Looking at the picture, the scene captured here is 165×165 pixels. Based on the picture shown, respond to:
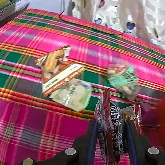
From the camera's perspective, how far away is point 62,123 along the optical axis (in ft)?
0.751

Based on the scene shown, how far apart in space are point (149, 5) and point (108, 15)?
0.222m

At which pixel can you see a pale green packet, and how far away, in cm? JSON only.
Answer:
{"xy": [74, 92], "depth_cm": 25.7}

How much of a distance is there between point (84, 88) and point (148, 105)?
0.137 meters

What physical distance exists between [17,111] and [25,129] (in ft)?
0.118

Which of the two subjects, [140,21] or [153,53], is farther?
[140,21]

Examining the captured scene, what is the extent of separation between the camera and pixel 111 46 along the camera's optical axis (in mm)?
478

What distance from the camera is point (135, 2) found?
55.4cm

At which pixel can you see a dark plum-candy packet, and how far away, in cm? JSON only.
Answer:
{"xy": [114, 129], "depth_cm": 9.9}

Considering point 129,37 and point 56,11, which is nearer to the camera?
point 129,37

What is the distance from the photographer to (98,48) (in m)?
0.438

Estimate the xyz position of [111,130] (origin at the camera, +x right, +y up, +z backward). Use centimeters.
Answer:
(2.1, -3.5, -9.9)

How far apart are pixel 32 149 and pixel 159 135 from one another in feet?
0.807

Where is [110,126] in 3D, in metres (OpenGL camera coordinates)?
(0.020, -0.033, -0.100)

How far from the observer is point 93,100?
0.281 metres

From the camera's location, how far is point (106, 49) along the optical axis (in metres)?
0.451

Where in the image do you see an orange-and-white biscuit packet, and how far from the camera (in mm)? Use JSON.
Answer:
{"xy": [58, 70], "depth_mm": 256}

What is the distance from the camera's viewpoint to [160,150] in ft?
0.219

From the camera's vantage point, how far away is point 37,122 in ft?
0.714

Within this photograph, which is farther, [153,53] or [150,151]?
[153,53]
